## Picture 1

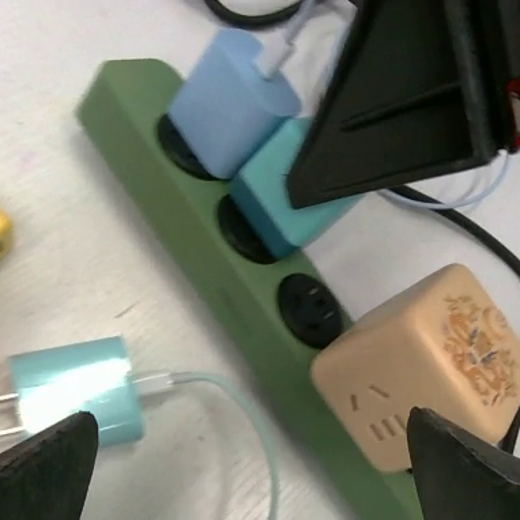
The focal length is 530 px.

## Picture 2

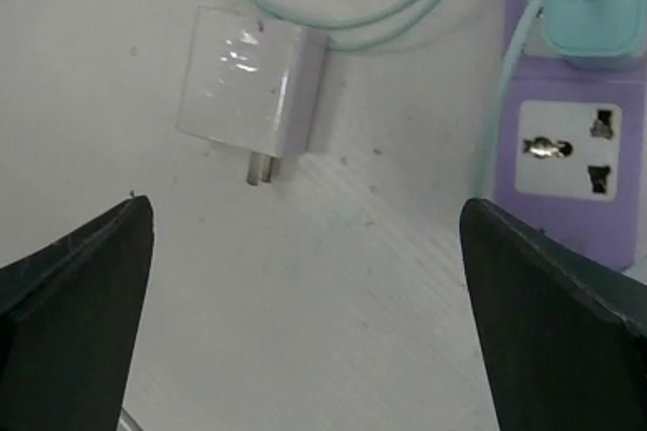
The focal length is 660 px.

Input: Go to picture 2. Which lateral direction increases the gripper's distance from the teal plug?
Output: left
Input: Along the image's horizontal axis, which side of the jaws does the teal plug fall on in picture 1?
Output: left
